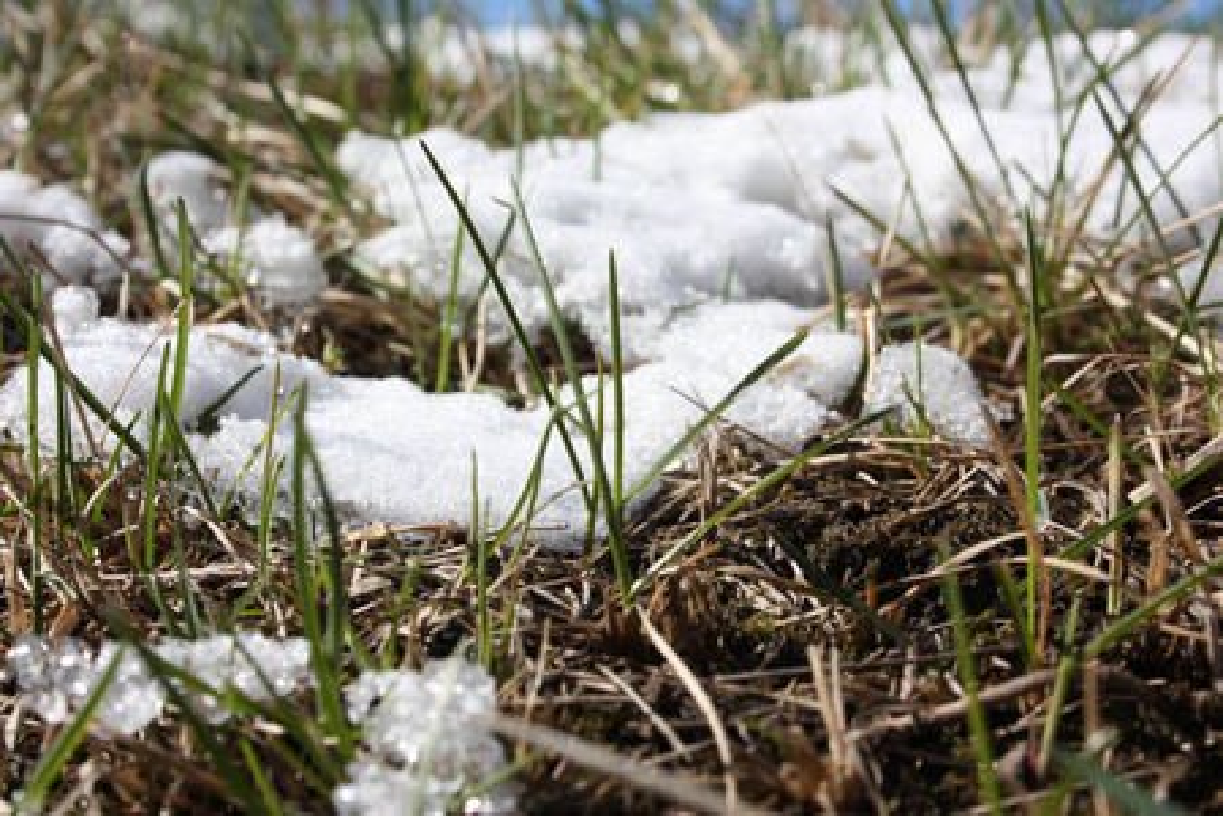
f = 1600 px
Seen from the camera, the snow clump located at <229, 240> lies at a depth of 42.3 cm.
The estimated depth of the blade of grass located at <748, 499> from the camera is 30.5 cm.
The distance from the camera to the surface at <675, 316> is 40.7 cm.
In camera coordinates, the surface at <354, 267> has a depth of 42.0 cm.
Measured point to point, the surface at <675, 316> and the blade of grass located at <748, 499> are 11.0 cm apart.
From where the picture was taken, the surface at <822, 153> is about 46.8 cm away.
